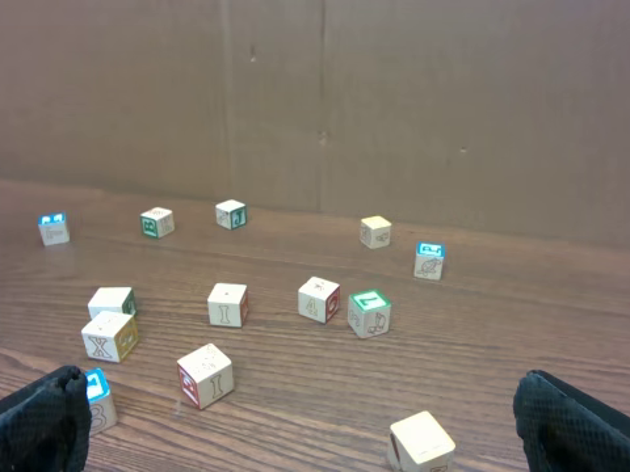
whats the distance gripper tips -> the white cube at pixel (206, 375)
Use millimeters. About 235mm.
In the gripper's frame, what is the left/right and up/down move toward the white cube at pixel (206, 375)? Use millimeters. 78mm left, then 149mm down.
